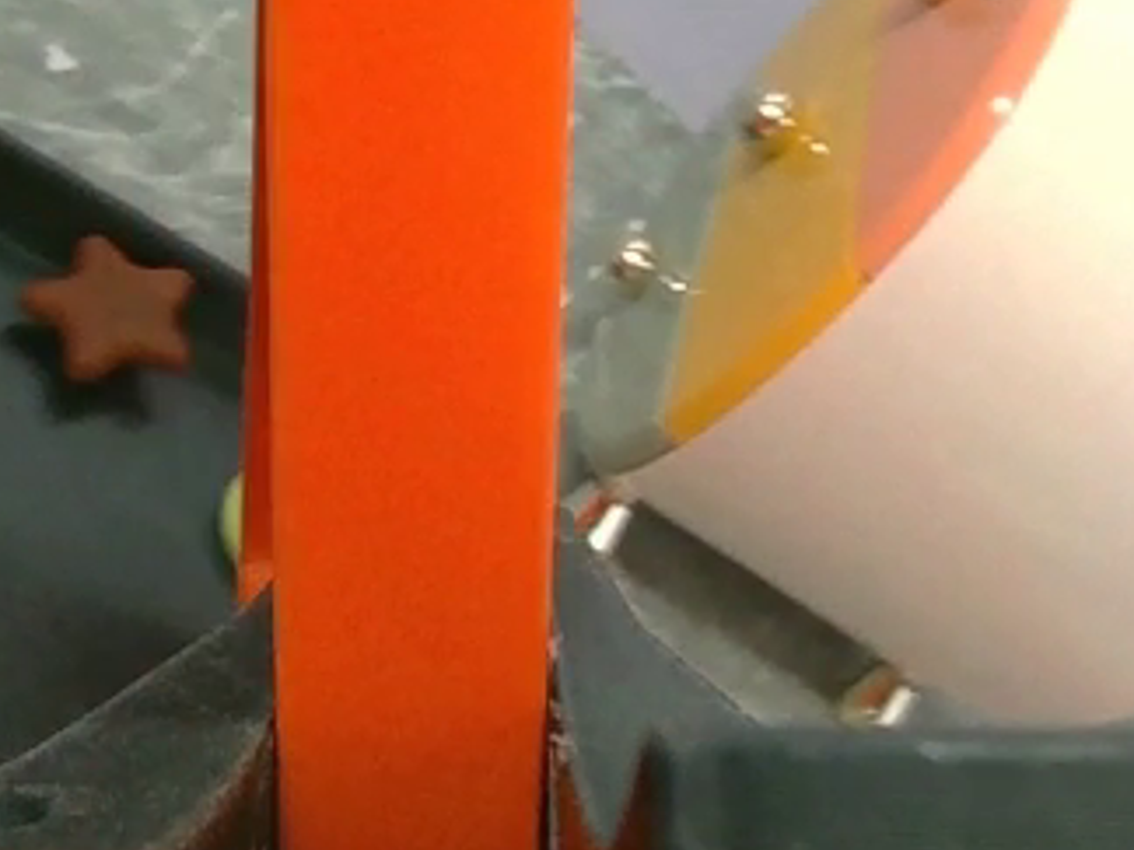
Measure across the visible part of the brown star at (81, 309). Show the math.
True size ≈ 4.5 cm
Endpoints: (26, 309), (180, 309)
Size in pixels = 180 - 26 = 154 px
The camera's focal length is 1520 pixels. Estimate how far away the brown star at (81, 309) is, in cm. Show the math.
Distance from the camera = focal length × true size / size in pixels = 1520 × 4.5 / 154 = 44.4 cm
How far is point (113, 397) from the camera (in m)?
0.458
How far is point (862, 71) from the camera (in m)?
0.466
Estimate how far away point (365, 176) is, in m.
0.083
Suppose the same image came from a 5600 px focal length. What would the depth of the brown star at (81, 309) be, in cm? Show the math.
Distance from the camera = focal length × true size / size in pixels = 5600 × 4.5 / 154 = 163.6 cm
